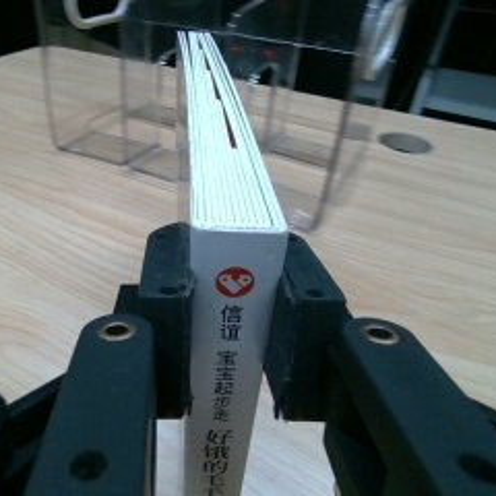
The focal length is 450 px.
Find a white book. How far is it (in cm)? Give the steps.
Position in the image: (236, 213)
Edge pixels: (192, 264), (283, 263)
Size in pixels = sqrt((283 - 192)^2 + (264 - 263)^2) = 91 px
Physical size: about 1.6 cm
Depth = focal length * physical size / size in pixels = 450 * 1.6 / 91 = 7.9 cm
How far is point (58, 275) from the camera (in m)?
0.26
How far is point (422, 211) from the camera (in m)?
0.33
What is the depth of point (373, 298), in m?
0.25
